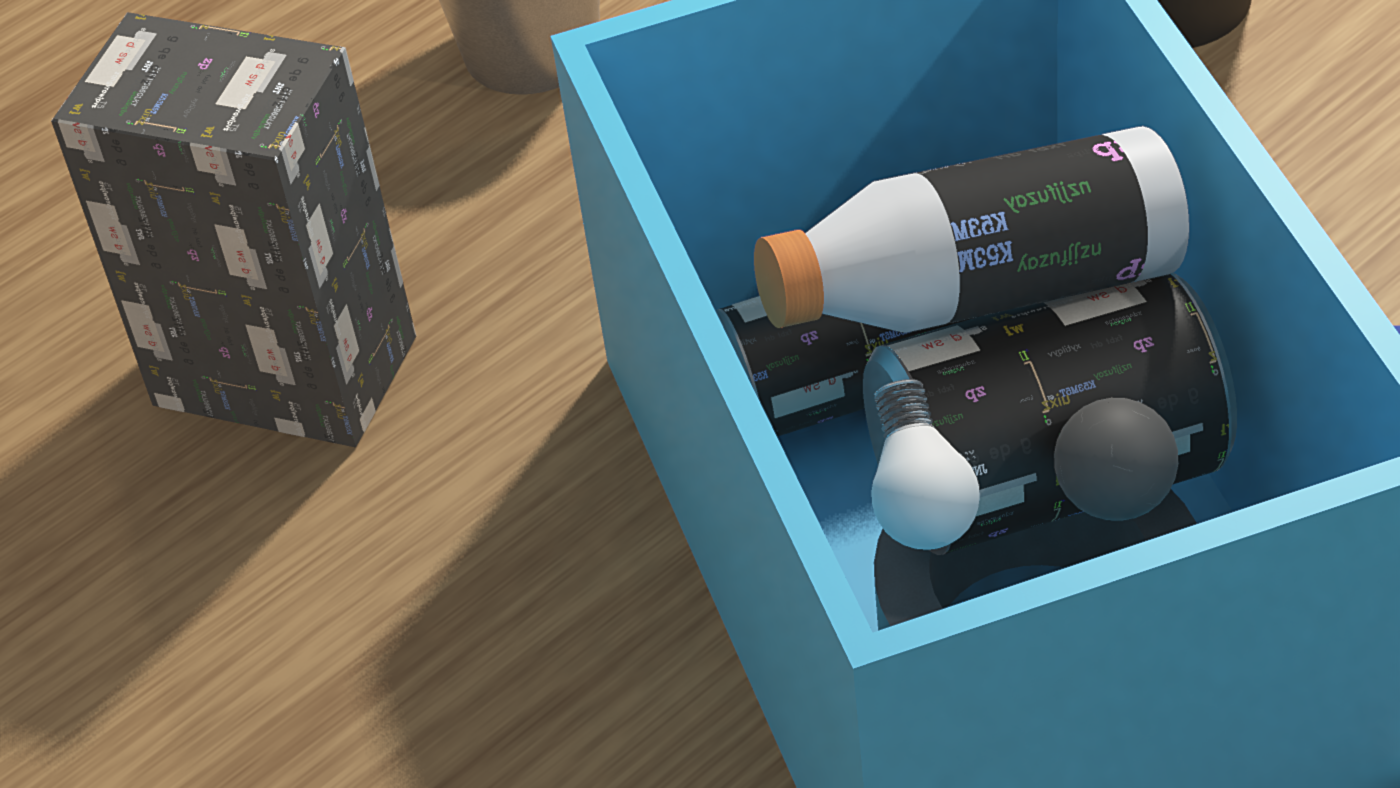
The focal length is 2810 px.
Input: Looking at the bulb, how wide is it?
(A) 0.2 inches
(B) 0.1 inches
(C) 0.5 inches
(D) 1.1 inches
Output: D
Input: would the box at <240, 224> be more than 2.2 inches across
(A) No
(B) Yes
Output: B
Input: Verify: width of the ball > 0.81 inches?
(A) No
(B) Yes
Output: B
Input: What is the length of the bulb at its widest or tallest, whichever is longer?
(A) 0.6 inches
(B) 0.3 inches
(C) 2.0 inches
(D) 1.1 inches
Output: C
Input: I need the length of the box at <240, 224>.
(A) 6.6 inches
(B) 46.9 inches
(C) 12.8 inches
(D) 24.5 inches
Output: A
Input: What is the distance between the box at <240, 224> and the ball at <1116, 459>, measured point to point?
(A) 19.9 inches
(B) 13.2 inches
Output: B
